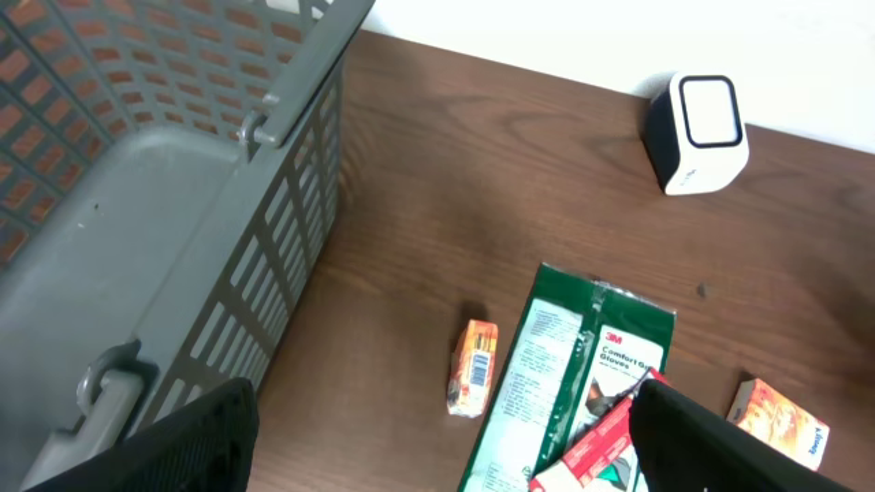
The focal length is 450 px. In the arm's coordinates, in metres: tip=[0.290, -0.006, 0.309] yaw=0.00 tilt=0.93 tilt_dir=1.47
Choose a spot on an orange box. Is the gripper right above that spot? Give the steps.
Orange box: pixel (472, 371)
Spot straight below the gripper: (384, 450)
Error right in the picture ≈ 0.066 m
Error up in the picture ≈ 0.059 m
Picture right, in the arm's axes = (cos(yaw), sin(yaw)) = (cos(0.00), sin(0.00)) = (1.000, 0.000)
Picture up, in the arm's axes = (-sin(yaw), cos(yaw)) = (0.000, 1.000)
Move = error right * picture right + error up * picture up = 0.066 * (1.000, 0.000) + 0.059 * (0.000, 1.000) = (0.066, 0.059) m
Target = tip + move = (0.290, -0.006) + (0.066, 0.059) = (0.356, 0.053) m
Distance to move = sqrt(0.066^2 + 0.059^2) = 0.089 m
Lined up (within 0.02 m)? 0.089 >= 0.02, so no
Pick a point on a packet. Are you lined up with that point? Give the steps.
Packet: pixel (594, 332)
Spot straight below the gripper: (384, 450)
Error right in the picture ≈ 0.191 m
Error up in the picture ≈ 0.105 m
Picture right, in the arm's axes = (cos(yaw), sin(yaw)) = (cos(0.00), sin(0.00)) = (1.000, 0.000)
Picture up, in the arm's axes = (-sin(yaw), cos(yaw)) = (0.000, 1.000)
Move = error right * picture right + error up * picture up = 0.191 * (1.000, 0.000) + 0.105 * (0.000, 1.000) = (0.191, 0.105) m
Target = tip + move = (0.290, -0.006) + (0.191, 0.105) = (0.481, 0.099) m
Distance to move = sqrt(0.191^2 + 0.105^2) = 0.218 m
Lined up (within 0.02 m)? 0.218 >= 0.02, so no
